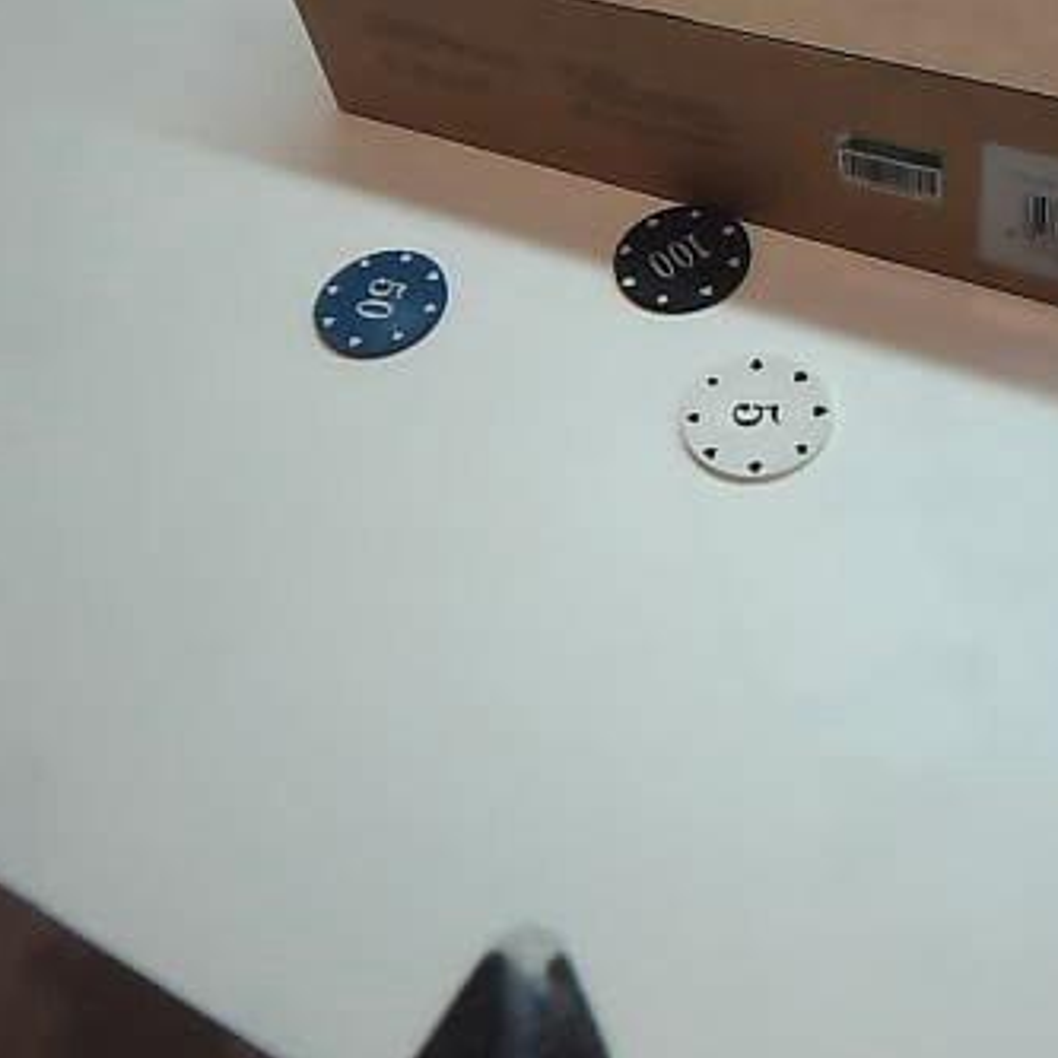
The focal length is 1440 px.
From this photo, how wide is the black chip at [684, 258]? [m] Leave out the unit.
0.039
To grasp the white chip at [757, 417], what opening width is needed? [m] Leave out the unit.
0.039
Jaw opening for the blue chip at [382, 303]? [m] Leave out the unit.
0.039
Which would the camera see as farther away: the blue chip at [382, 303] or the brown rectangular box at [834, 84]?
blue chip
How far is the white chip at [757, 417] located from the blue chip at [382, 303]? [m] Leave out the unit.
0.118
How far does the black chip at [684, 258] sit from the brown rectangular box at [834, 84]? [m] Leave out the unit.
0.072
